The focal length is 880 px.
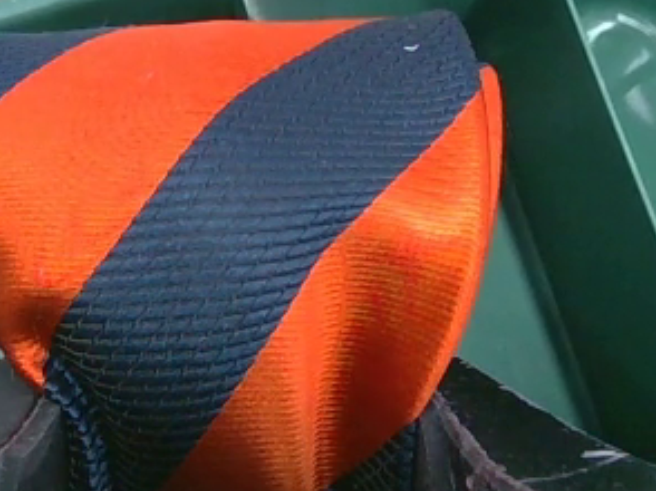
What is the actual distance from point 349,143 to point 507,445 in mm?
33

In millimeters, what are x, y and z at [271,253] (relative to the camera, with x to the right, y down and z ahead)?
(-6, 1, 86)

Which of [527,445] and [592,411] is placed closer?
[527,445]

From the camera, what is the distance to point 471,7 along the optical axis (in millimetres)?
203

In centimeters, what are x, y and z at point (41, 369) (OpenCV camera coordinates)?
(-2.9, 1.3, 8.9)

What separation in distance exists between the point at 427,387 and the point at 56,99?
0.162 ft

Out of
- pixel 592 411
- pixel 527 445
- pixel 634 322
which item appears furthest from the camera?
pixel 592 411

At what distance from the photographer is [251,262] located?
3.36 inches

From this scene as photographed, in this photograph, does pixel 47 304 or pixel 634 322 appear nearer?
pixel 47 304

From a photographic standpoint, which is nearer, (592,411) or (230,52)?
(230,52)

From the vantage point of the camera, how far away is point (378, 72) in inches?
3.80

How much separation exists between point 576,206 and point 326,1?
0.07 meters

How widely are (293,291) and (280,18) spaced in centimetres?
10.0

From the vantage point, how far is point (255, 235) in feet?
0.28

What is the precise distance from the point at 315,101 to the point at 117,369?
34 mm

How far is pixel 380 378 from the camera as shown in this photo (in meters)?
0.09

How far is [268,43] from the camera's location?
0.10 meters

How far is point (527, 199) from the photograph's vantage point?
0.22m

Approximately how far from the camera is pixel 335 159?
0.09m

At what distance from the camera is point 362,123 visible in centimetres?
9.2

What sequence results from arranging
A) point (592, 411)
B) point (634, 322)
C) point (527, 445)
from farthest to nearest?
point (592, 411), point (634, 322), point (527, 445)

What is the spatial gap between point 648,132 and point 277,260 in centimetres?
17.5

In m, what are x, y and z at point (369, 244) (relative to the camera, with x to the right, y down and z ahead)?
(0.004, 0.000, 0.088)
